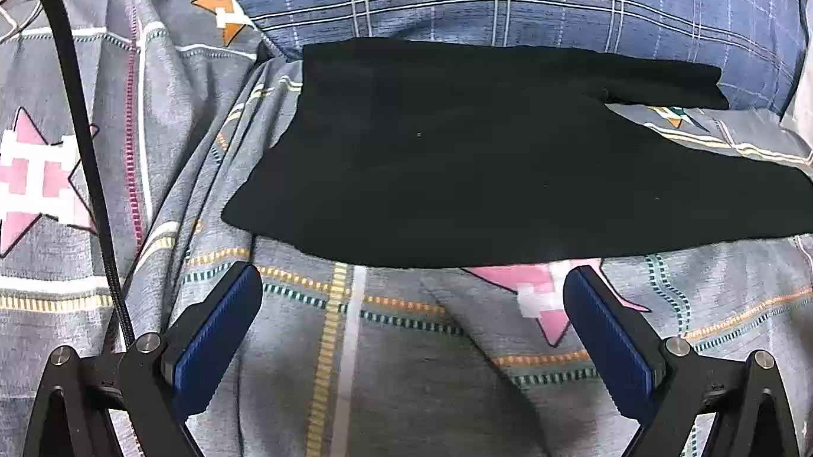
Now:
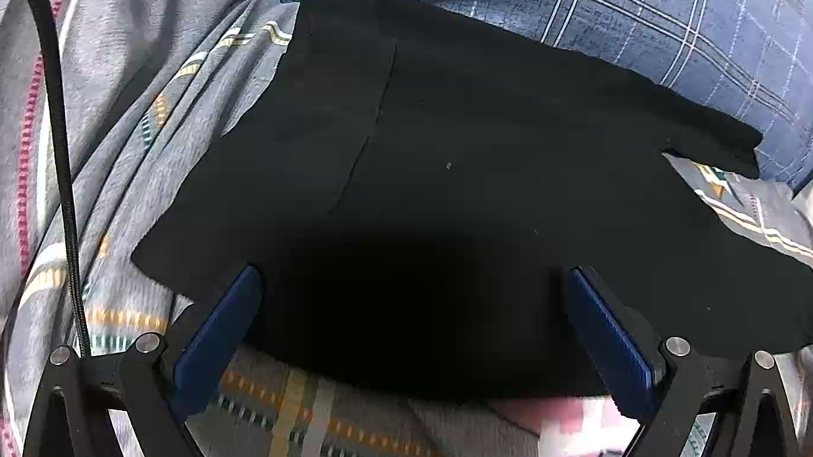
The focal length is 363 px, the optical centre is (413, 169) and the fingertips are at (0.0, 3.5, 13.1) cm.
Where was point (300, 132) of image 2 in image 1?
[321, 136]
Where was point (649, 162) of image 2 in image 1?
[596, 114]
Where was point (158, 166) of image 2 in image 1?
[230, 169]
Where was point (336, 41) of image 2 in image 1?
[333, 79]
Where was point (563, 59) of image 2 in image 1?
[508, 54]
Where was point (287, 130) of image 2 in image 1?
[310, 139]
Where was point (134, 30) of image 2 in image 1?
[193, 92]
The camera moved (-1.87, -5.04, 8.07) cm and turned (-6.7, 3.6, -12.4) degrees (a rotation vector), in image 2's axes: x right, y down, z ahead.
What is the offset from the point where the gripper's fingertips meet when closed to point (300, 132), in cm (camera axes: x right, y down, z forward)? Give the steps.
Same point in image 1: (321, 136)
Lens distortion: small
With the camera's turn undone = (321, 136) rotated by (6.7, -3.6, 12.4) degrees = (309, 69)
Disparity in y = 69 − 132 = -63 px
Pixels from centre = 69 − 169 = -100 px
Depth = (focal length × move down − pixels from centre × move ahead) / disparity = (363 × (-5.04) − (-100) × 8.07) / (-63) = (-1829.52 − (-807)) / (-63) = -1022.52 / (-63) = 16.2 cm
Right of the camera ≈ -5.2 cm
Down from the camera ≈ -1.7 cm
Offset = (right, down, depth) − fingertips = (-5.2, -1.7, 16.2) − (0.0, 3.5, 13.1) = (-5.2, -5.2, 3.1) cm
Between the fingers? no
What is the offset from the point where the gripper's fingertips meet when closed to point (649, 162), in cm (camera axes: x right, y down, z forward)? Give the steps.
Same point in image 1: (596, 114)
Lens distortion: too large to triangulate
Depth by eye ≈ 19.1 cm
Right of the camera ≈ 14.7 cm
Down from the camera ≈ -0.4 cm
Offset = (right, down, depth) − fingertips = (14.7, -0.4, 19.1) − (0.0, 3.5, 13.1) = (14.7, -3.9, 6.0) cm
Between the fingers? no
